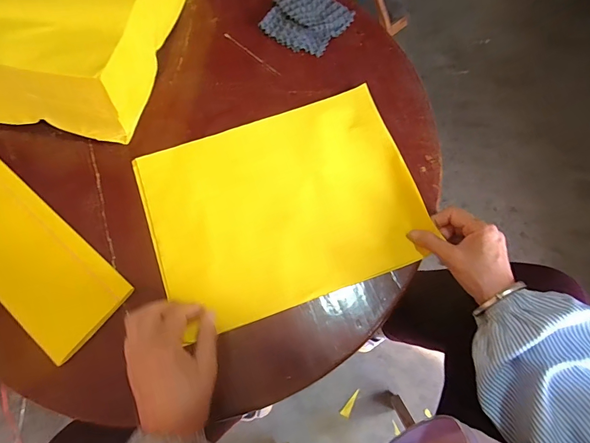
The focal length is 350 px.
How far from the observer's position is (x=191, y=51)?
1.871 ft

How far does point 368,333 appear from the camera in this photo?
0.44 metres

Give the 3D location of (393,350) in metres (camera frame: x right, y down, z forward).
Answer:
(0.248, 0.326, 0.905)

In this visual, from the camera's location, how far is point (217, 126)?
53.6 centimetres

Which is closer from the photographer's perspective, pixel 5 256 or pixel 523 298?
pixel 523 298

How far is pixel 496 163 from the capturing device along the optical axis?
1049 mm

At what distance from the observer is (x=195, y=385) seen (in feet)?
1.09

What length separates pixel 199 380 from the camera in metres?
0.34

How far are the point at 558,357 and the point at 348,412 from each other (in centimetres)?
59.7

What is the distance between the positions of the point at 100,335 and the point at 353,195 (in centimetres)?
38.4

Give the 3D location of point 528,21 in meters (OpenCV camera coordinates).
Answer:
(0.888, -0.762, 1.383)

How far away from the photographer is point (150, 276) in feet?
1.46

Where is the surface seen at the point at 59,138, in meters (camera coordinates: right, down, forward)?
(-0.355, -0.124, 0.511)

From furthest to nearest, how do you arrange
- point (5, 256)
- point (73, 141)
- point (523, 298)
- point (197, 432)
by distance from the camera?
point (73, 141)
point (5, 256)
point (523, 298)
point (197, 432)

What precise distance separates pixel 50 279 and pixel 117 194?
0.14 m

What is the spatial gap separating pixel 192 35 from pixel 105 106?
9.24 inches

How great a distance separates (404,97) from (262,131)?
8.81 inches

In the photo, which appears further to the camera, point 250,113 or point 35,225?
point 250,113

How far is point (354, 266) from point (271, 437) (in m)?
0.60

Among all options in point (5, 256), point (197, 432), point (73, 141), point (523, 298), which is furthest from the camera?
point (73, 141)

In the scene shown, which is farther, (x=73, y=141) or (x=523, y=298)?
(x=73, y=141)

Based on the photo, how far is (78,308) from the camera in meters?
0.42

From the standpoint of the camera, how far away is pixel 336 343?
42.9cm
